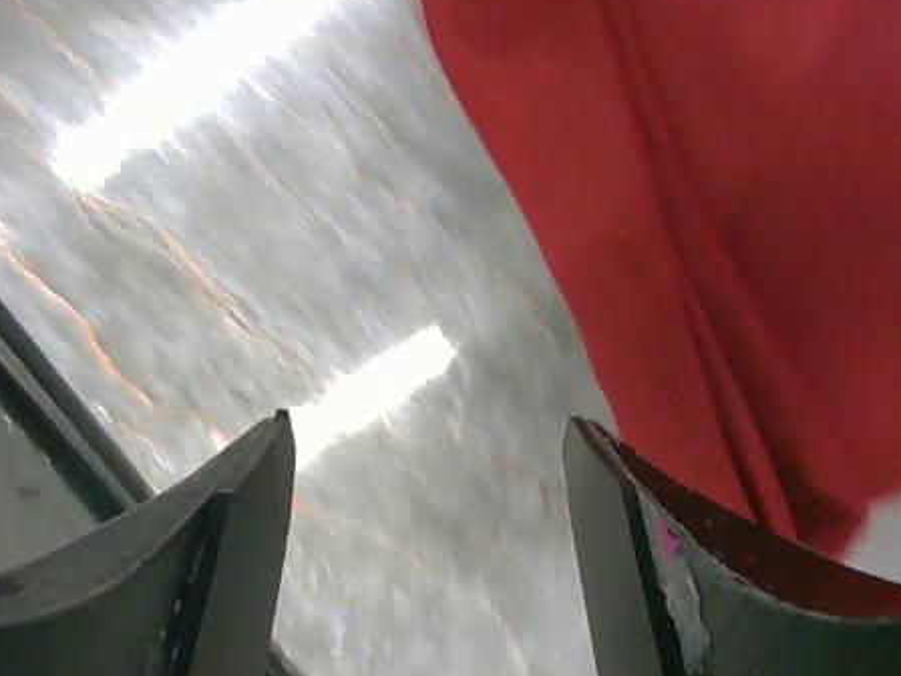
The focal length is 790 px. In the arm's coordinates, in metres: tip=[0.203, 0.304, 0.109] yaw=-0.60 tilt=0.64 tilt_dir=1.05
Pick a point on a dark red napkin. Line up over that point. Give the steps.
Dark red napkin: at (771, 79)
Going straight down, the gripper lands at: (449, 324)
Gap right in the picture ~ 0.088 m
Gap up in the picture ~ 0.072 m
Picture right, in the arm's axes = (cos(yaw), sin(yaw)) = (cos(-0.60), sin(-0.60)) = (0.825, -0.565)
Picture up, in the arm's axes = (-sin(yaw), cos(yaw)) = (0.565, 0.825)
Move = gap right * picture right + gap up * picture up = 0.088 * (0.825, -0.565) + 0.072 * (0.565, 0.825) = (0.113, 0.010) m
New position = tip + move = (0.203, 0.304) + (0.113, 0.010) = (0.316, 0.314) m
Length of the move = sqrt(0.113**2 + 0.010**2) = 0.113 m
Lined up before the move (within 0.02 m)? 0.113 >= 0.02, so no
